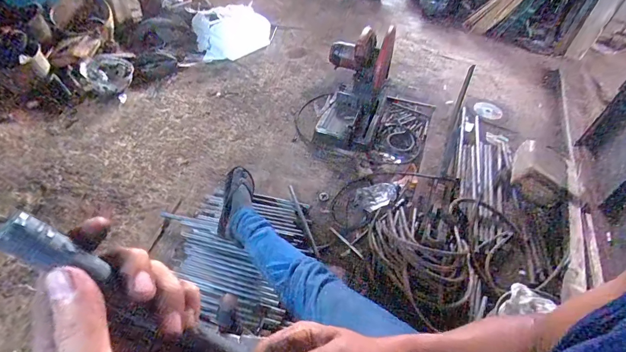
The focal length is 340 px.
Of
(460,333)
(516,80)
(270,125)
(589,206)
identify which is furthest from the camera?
(516,80)

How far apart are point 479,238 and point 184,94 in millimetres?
1492

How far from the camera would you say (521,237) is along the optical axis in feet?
4.00

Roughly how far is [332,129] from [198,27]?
1189 mm

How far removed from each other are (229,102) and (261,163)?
487 millimetres

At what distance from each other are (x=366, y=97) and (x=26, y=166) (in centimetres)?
141.1

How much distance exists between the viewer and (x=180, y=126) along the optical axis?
154.1cm

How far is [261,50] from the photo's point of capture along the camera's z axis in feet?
7.16

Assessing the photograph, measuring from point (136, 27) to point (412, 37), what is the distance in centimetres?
172.3

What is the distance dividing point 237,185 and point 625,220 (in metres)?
1.24

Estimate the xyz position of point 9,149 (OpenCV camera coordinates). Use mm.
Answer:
(-1218, -108, 1370)

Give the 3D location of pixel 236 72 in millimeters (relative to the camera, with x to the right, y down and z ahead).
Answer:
(-441, -598, 1964)

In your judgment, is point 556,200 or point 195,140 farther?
point 195,140

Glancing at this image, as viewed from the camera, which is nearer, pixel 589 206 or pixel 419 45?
pixel 589 206

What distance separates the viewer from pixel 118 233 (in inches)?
43.69

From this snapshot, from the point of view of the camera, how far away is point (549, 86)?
195.6 cm

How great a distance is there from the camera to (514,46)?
2268 millimetres

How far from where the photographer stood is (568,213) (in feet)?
4.11

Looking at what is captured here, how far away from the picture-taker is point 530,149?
1.40 m

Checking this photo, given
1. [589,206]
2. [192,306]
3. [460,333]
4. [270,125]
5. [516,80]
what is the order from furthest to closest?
[516,80], [270,125], [589,206], [460,333], [192,306]

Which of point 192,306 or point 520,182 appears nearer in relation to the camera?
point 192,306

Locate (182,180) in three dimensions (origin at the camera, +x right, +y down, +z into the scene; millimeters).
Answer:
(-502, 17, 1312)

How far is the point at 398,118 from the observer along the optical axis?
5.411 feet
